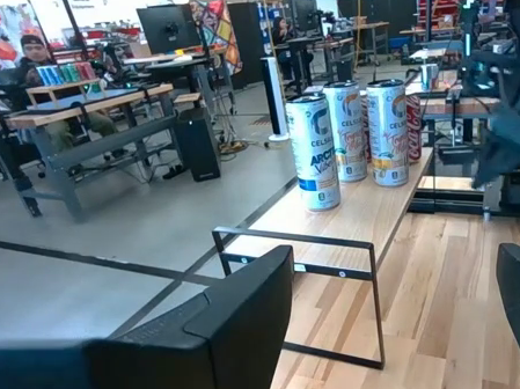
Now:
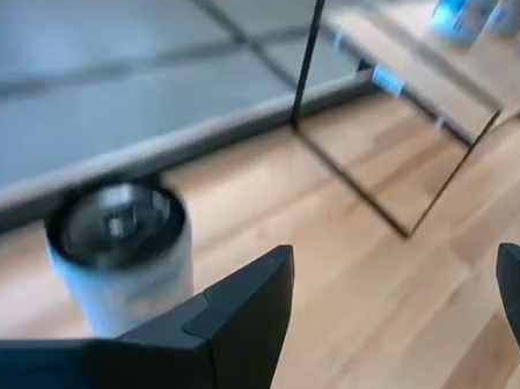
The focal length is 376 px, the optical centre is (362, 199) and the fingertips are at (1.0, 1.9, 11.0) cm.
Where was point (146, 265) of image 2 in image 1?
out of view
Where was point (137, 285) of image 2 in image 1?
out of view
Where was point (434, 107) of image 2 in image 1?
[332, 267]
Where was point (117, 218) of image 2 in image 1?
out of view
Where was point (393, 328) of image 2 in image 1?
out of view
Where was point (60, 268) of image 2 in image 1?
out of view
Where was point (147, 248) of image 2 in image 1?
out of view
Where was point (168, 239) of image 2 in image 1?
out of view
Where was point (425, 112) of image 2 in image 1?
[330, 273]
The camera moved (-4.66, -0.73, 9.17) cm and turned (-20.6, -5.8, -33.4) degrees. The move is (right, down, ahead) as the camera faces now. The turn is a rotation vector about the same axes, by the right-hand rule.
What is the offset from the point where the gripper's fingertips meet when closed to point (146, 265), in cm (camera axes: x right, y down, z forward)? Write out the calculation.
Match in image 1: out of view, so can't triangulate
Estimated depth ≈ 15.7 cm
Right of the camera = (x - centre x) × depth / focal length = (146 - 362) × 15.7 / 376 = -9.0 cm
Down from the camera = (y - centre y) × depth / focal length = (265 - 199) × 15.7 / 376 = 2.8 cm
From the fingertips = (right, down, depth) - fingertips = (-9.0, 2.8, 15.7) - (1.0, 1.9, 11.0) = (-10.0, 0.9, 4.7) cm
Between the fingers? no
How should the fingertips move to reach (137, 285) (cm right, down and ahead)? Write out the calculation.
Match in image 1: out of view, so can't triangulate
Estimated depth ≈ 16.0 cm
Right of the camera = (x - centre x) × depth / focal length = (137 - 362) × 16.0 / 376 = -9.6 cm
Down from the camera = (y - centre y) × depth / focal length = (285 - 199) × 16.0 / 376 = 3.7 cm
From the fingertips = (right, down, depth) - fingertips = (-9.6, 3.7, 16.0) - (1.0, 1.9, 11.0) = (-10.6, 1.8, 5.0) cm
Between the fingers? no
